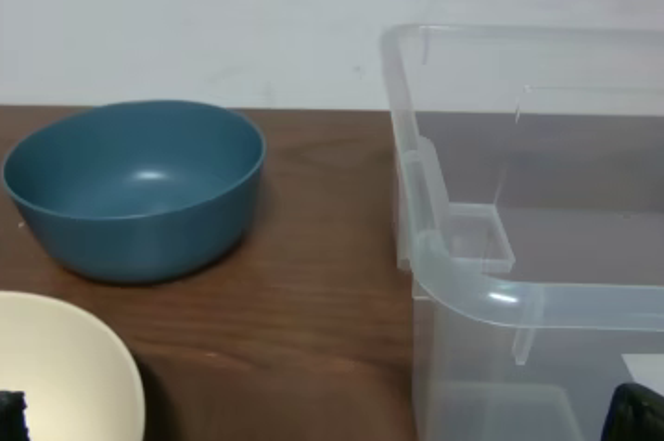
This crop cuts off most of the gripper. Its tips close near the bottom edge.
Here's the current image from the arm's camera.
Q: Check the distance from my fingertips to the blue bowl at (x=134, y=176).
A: It's 400 mm.
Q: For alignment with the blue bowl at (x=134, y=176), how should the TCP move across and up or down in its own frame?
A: It's 133 mm to the left and 113 mm down in the gripper's frame.
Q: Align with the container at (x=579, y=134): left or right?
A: Right, I think.
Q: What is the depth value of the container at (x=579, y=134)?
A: Approximately 407 mm.
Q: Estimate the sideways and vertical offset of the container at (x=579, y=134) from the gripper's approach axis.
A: The in-plane displacement from the gripper axis to the container at (x=579, y=134) amounts to 187 mm to the right and 63 mm down.
